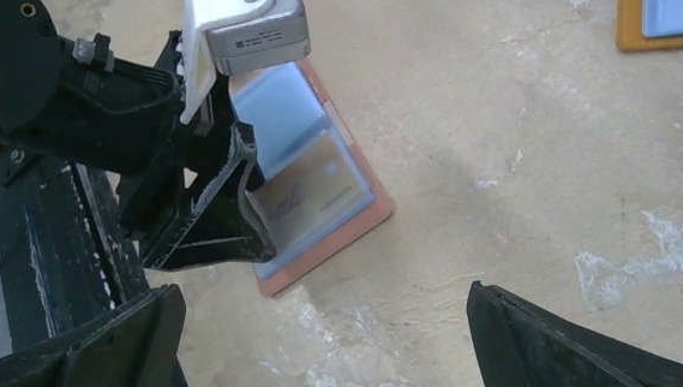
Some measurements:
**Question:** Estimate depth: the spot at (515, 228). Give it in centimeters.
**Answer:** approximately 29.1 cm

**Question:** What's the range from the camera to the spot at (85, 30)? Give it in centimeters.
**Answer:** approximately 56.2 cm

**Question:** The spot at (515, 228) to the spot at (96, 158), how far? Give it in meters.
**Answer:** approximately 0.222 m

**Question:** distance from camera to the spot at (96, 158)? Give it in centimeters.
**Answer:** approximately 24.9 cm

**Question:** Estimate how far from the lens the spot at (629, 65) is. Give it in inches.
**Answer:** approximately 11.4 in

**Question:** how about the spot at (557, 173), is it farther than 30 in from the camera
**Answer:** no

